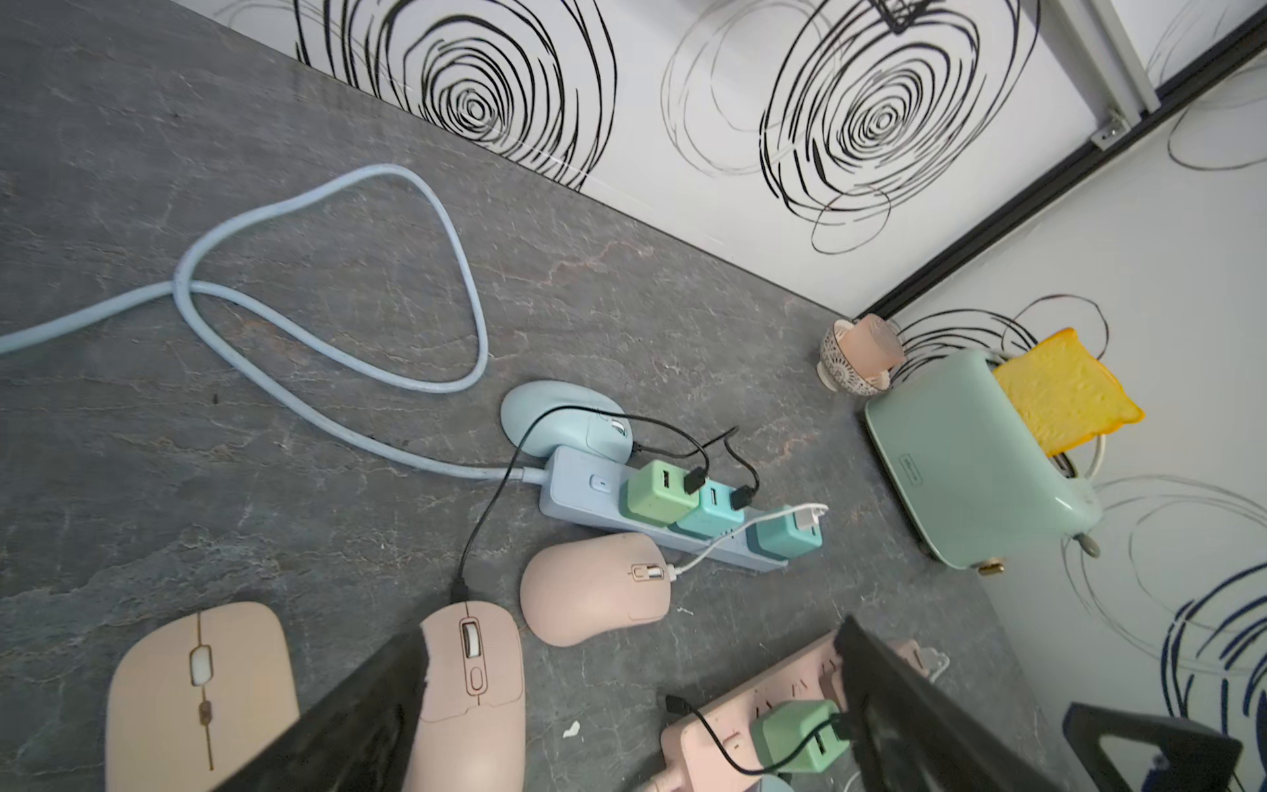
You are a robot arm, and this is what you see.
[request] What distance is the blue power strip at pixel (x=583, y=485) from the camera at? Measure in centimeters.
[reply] Depth: 32.1 centimeters.
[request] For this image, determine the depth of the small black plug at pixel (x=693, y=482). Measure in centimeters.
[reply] I'd estimate 30.3 centimeters.
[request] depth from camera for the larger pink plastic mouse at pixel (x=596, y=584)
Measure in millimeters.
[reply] Depth: 282 millimeters.
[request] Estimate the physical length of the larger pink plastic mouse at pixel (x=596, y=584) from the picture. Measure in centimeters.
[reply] Looks like 10.7 centimeters.
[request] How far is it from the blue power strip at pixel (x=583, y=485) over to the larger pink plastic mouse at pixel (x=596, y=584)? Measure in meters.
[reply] Straight line: 0.066 meters.
